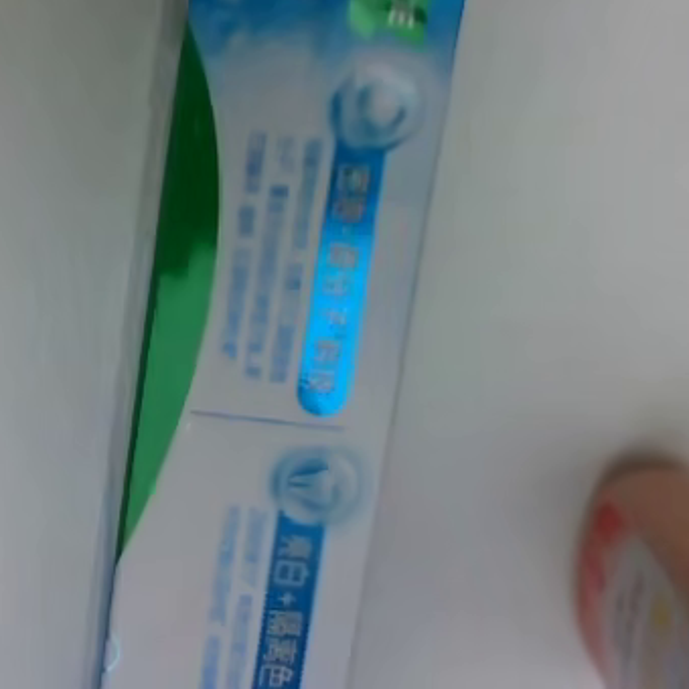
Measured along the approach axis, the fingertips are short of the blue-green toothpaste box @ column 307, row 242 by 0.09 metres.
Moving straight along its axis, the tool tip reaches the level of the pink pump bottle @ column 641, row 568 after 0.10 metres.
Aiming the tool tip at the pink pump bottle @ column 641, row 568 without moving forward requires 0.07 metres to the right and 0.09 metres down.
